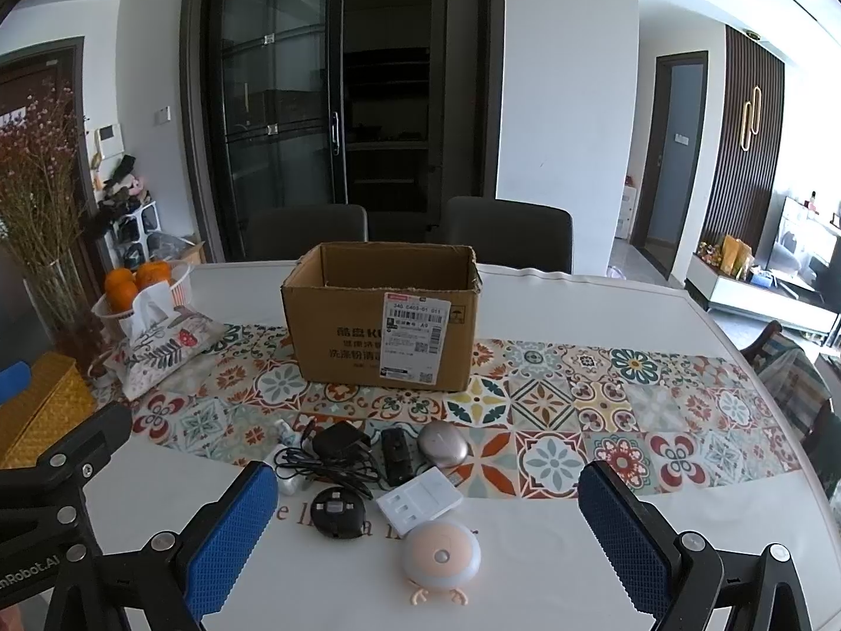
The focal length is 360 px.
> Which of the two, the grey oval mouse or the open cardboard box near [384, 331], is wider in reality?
open cardboard box
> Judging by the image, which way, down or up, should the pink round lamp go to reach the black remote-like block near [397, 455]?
up
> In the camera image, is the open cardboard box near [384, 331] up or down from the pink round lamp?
up
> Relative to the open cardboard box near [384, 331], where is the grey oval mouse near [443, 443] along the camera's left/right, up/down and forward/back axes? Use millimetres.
right: 68, down: 124, back: 48
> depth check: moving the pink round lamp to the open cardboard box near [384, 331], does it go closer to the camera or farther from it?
farther
